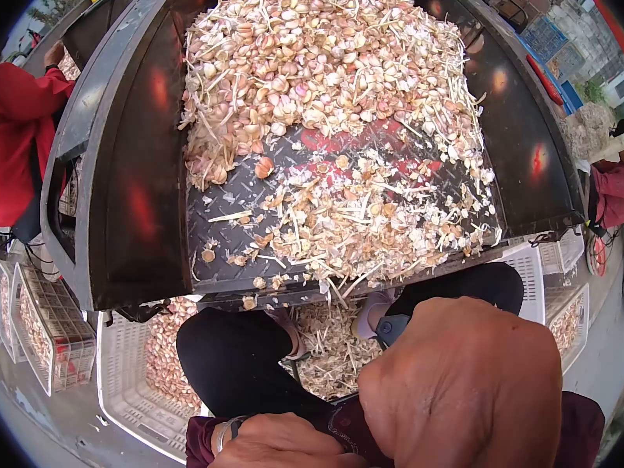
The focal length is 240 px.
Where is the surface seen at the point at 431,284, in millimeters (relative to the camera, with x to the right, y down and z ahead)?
(297, 126, 541)

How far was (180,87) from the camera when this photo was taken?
0.346 m

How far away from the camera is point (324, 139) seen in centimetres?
42.9

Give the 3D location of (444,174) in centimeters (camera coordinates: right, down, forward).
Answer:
(28.0, -12.5, 44.2)

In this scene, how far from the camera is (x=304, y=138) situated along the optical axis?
42.8 cm

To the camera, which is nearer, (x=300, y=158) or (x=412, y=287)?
(x=300, y=158)

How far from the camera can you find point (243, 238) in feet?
1.273

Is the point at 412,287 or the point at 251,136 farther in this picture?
the point at 412,287

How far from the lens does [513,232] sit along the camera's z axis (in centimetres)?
39.4

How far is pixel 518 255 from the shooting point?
2.034 ft

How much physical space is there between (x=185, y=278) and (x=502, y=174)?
2.195ft

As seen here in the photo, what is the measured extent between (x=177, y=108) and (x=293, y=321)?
643mm

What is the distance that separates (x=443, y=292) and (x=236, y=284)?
19.02 inches

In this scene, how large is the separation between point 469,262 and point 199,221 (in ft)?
1.729

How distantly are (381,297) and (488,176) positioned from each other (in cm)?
44.3

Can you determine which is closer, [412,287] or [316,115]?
[316,115]

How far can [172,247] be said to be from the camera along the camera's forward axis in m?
0.324

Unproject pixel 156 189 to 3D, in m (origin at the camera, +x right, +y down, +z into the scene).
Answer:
(-0.233, -0.065, 0.302)

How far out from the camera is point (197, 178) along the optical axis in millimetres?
379

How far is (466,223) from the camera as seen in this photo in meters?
0.427

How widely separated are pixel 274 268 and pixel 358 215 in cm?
16.7
